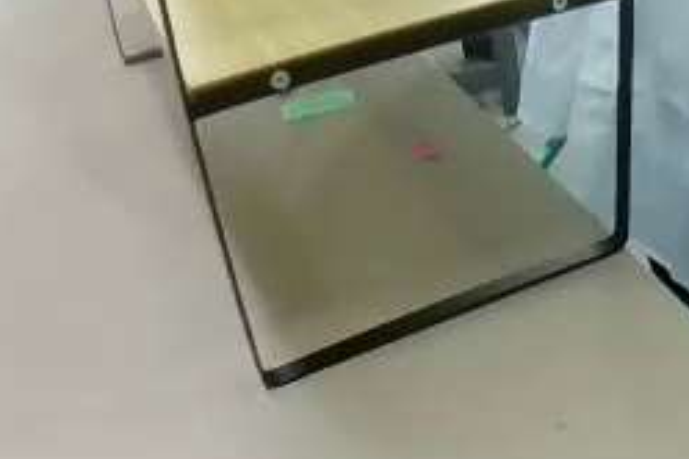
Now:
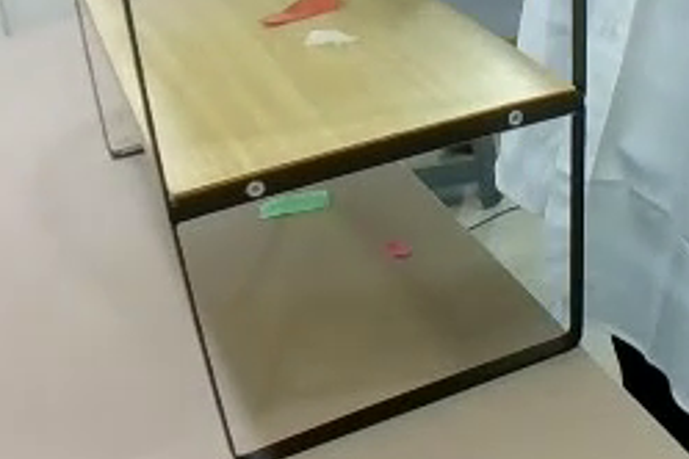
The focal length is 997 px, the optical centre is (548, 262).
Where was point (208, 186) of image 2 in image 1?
[230, 78]
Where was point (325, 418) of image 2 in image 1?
[356, 329]
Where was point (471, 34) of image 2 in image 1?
out of view
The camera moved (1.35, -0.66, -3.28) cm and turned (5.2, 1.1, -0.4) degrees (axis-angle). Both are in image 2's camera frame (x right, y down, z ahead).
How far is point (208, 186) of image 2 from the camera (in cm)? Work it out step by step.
Match in image 1: (230, 78)
Lens distortion: too large to triangulate
Depth ≈ 40.8 cm
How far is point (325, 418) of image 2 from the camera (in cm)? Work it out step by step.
Match in image 1: (356, 329)
Lens distortion: small
With the camera's turn undone = (356, 329) rotated by (-5.2, -1.1, 0.4) degrees = (333, 420)
Shift in x = 333 - 325 = 8 px, too small to triangulate
Depth ≈ 52.4 cm
